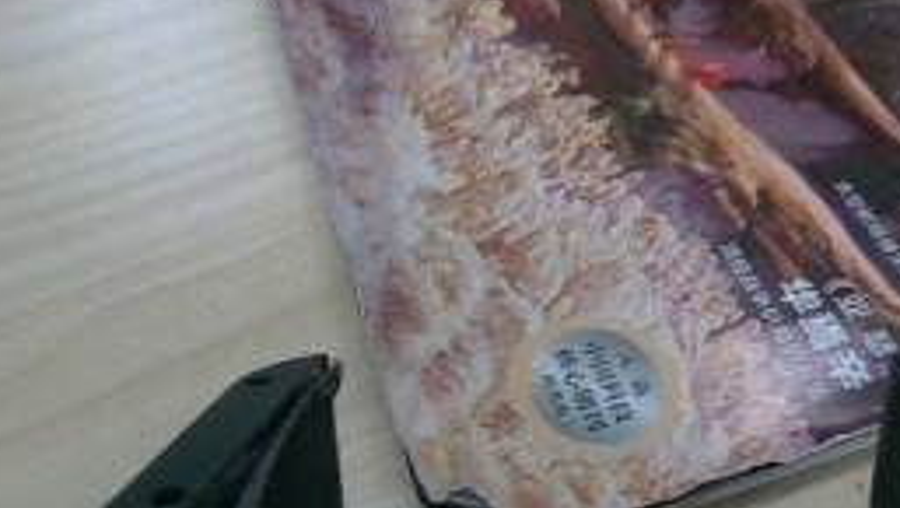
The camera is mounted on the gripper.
Pushed sideways the long way to the frame's border, which border does the magazine hit, left or right? Left
Assuming grippers parked at each side edge of the image and the closer one picks things up, will the right gripper pick up the magazine? Yes
